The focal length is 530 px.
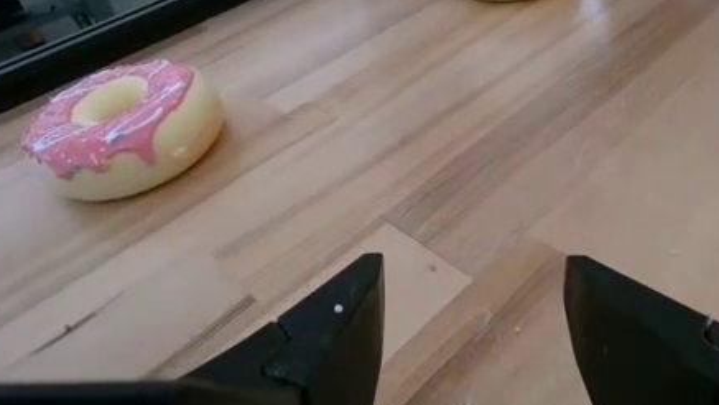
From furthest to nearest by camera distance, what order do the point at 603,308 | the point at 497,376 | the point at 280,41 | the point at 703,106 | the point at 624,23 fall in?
1. the point at 280,41
2. the point at 624,23
3. the point at 703,106
4. the point at 497,376
5. the point at 603,308

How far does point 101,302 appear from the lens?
19.9cm

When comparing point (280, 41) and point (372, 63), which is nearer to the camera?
point (372, 63)

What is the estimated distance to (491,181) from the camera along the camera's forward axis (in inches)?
7.75

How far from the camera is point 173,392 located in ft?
0.126

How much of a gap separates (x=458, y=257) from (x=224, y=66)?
8.22 inches

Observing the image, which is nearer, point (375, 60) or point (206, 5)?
point (375, 60)

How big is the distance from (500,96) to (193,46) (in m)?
0.214

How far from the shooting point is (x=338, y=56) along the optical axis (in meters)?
0.300

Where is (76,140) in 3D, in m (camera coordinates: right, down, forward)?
(-0.113, -0.025, 0.230)

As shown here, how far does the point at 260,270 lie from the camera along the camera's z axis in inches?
7.55

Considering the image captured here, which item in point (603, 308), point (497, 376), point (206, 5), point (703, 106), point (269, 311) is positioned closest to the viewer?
point (603, 308)

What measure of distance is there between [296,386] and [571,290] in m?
0.059

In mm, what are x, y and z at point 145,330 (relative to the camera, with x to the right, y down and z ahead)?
(-69, 42, 185)

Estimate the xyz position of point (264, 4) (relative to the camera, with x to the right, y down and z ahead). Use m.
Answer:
(-0.066, -0.141, 0.386)

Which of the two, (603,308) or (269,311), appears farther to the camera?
(269,311)

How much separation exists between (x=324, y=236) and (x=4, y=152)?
20.3 cm

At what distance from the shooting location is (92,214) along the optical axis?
24.0 centimetres

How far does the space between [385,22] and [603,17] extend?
0.125 meters

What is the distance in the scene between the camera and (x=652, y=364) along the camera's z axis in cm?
6.8

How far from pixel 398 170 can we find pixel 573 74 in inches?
3.84

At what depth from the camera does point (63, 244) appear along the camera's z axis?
0.230 metres

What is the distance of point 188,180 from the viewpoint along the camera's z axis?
9.55 inches
